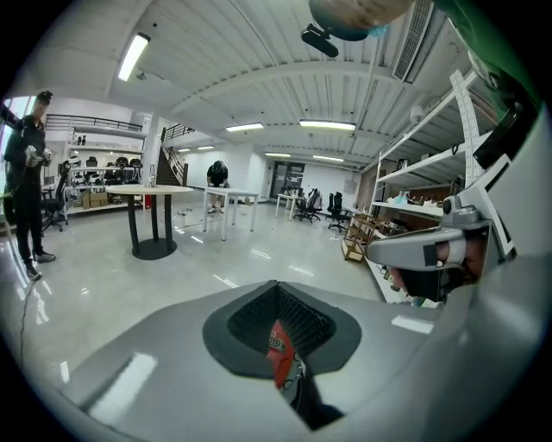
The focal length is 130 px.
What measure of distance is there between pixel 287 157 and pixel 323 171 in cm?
154.0

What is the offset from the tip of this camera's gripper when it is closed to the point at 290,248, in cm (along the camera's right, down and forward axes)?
(26.3, 43.0, 199.1)

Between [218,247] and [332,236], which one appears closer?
[218,247]

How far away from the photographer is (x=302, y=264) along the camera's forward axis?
1.658 meters

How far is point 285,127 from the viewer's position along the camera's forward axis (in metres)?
3.402

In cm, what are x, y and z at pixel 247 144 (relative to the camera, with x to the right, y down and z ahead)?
(-105.0, -303.2, 483.9)

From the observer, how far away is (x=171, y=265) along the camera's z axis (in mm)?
1094

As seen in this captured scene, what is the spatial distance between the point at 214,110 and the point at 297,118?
2246mm

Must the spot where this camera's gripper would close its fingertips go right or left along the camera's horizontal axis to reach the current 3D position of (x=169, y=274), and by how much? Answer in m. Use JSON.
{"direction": "left", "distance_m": 0.989}

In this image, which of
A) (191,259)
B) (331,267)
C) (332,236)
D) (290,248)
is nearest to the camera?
(191,259)

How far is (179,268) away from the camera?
1.090 meters

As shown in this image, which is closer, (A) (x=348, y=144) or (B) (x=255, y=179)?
(A) (x=348, y=144)

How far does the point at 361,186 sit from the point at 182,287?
602.7 cm

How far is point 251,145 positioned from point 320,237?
4.385m

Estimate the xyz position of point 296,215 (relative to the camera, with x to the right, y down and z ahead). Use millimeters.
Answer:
(865, -135, 4949)

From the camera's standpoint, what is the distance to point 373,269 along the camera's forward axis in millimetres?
1403

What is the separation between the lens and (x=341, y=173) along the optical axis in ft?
15.487

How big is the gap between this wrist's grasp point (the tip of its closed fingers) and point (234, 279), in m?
1.244

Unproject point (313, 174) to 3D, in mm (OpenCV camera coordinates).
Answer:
(1603, -1780, 4979)

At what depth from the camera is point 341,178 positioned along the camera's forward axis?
4767 mm

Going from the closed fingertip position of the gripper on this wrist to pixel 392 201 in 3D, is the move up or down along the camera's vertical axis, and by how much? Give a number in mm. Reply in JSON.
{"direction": "up", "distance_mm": 288}

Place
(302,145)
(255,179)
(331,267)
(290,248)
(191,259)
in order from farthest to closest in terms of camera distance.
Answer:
(255,179)
(302,145)
(290,248)
(331,267)
(191,259)

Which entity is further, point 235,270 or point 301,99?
point 301,99

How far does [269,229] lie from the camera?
2916 millimetres

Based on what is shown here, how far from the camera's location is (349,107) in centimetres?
194.4

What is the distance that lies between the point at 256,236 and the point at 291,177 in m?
3.644

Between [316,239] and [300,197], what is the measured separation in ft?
7.086
